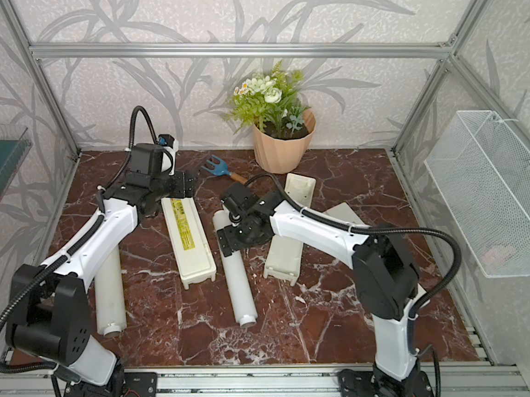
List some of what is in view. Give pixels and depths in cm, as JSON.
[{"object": "potted green plant", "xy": [270, 103], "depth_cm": 93.3}]
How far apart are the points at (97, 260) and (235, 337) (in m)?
0.464
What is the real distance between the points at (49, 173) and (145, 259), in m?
0.459
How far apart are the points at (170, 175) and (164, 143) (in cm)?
7.4
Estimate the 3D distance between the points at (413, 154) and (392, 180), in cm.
13.7
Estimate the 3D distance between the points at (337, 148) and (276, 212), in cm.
71.2
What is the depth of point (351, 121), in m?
1.196
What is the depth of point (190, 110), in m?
1.154
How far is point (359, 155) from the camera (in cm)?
121.8
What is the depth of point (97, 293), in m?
0.852
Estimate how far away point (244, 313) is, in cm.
82.2
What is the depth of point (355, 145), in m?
1.270
